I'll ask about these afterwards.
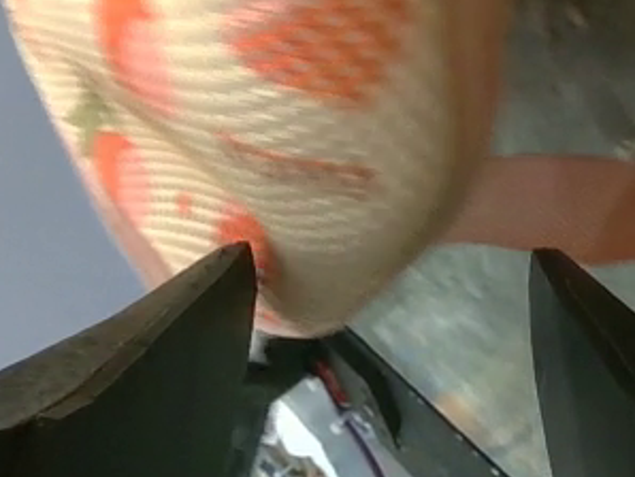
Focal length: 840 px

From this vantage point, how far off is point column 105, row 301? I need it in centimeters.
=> 80.7
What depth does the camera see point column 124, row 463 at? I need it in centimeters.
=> 9.1
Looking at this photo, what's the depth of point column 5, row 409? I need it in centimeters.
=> 8.2
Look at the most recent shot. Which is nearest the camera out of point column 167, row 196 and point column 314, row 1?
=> point column 314, row 1
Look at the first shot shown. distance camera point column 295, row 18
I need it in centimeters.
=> 10.3
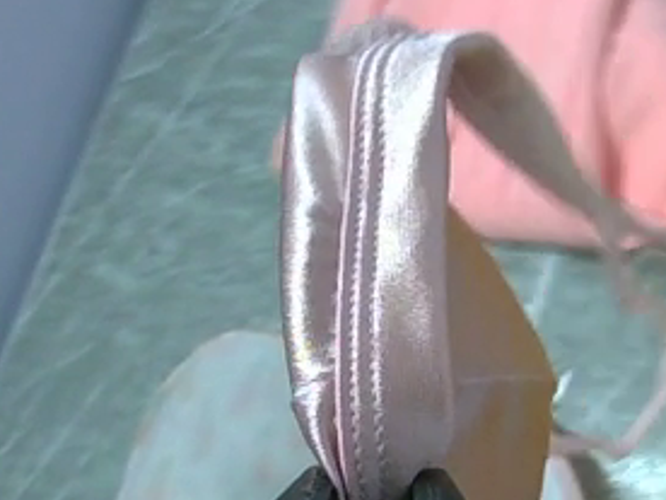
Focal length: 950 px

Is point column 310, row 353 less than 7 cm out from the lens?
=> no
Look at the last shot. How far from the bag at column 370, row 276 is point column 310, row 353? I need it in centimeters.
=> 1.4
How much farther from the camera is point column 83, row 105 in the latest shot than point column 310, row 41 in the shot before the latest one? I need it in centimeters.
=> 81.8
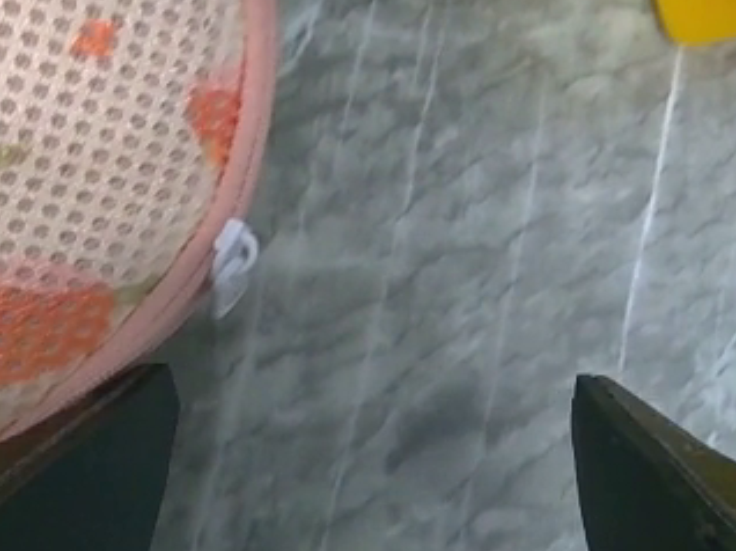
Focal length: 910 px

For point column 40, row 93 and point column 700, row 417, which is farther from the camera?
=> point column 700, row 417
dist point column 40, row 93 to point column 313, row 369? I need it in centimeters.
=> 9.1
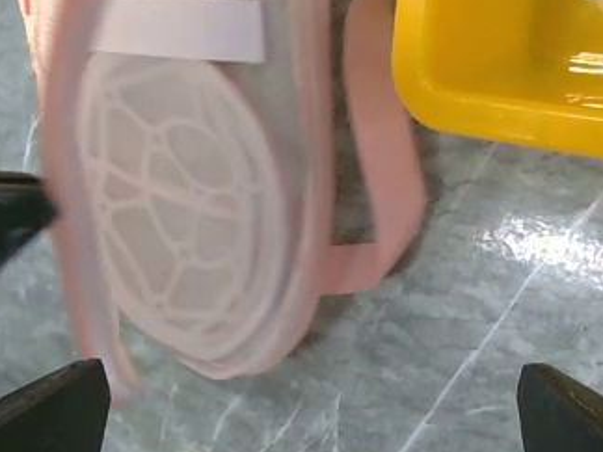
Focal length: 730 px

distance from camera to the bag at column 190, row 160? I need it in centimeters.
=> 31.4
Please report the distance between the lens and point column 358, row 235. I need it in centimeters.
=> 30.6
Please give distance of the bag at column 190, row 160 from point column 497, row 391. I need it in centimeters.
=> 15.7
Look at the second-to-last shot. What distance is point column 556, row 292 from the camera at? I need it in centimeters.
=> 23.3
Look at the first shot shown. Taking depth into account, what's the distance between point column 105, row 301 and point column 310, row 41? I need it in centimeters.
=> 73.3
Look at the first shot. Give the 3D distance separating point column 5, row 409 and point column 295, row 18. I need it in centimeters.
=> 5.4
